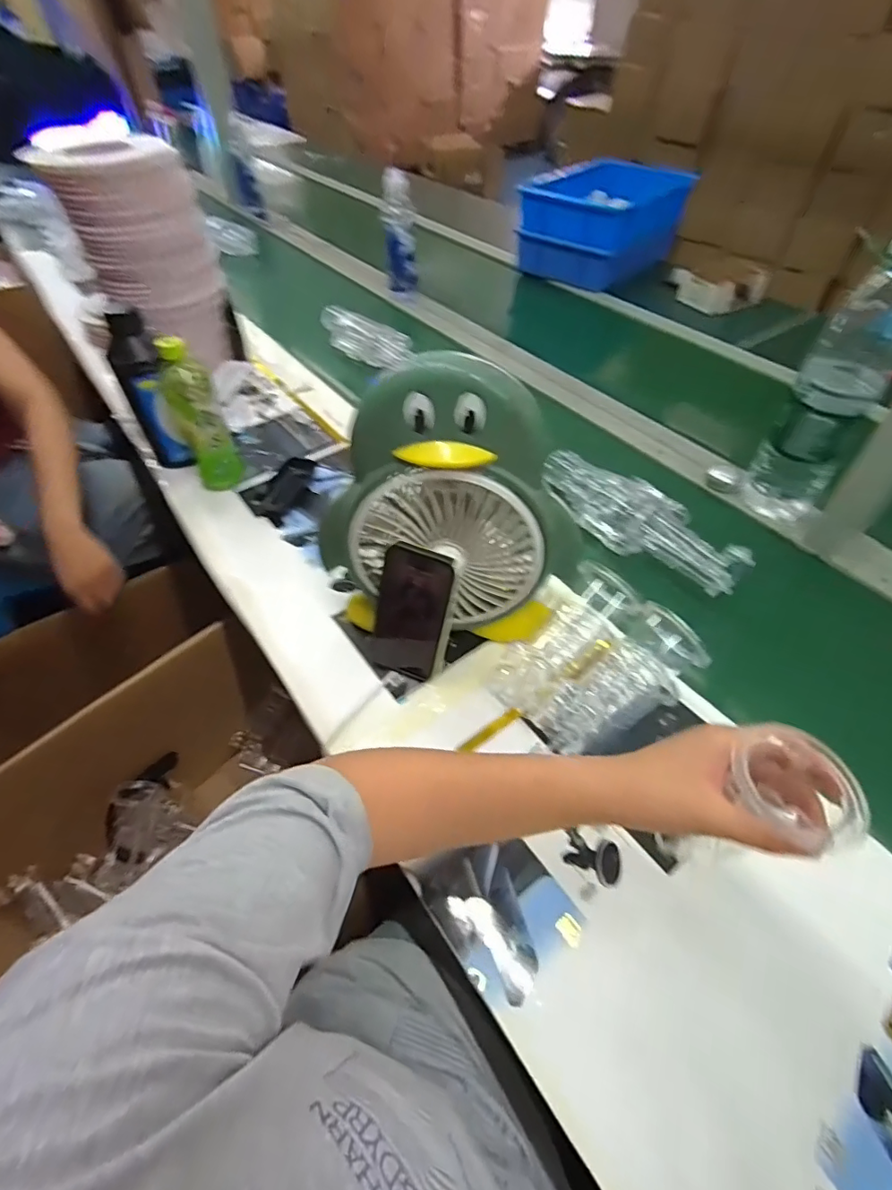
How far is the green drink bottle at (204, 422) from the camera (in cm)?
71.7
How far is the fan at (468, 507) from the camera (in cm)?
50.6
